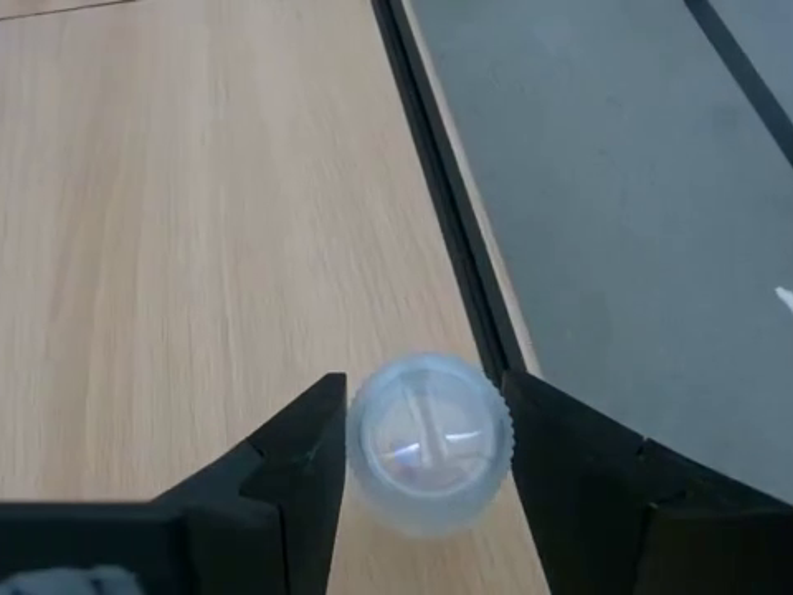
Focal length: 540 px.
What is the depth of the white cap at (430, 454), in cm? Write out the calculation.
True span ~ 3.1 cm
Edges: (430, 354), (430, 534)
Span in the image = 534 - 354 = 180 px
Distance = focal length * true span / span in the image = 540 * 3.1 / 180 = 9.3 cm
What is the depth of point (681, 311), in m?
0.959
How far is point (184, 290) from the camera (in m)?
0.189
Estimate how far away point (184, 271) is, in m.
0.192
